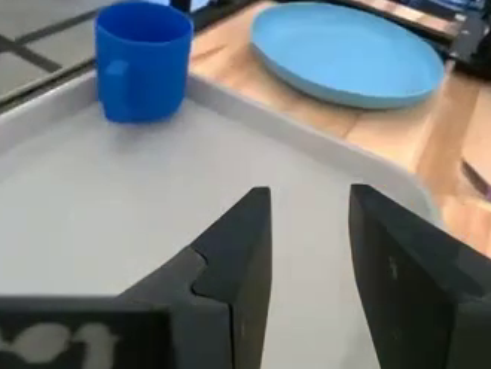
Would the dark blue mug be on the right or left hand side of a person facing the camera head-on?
right
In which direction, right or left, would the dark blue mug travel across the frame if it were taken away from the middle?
left
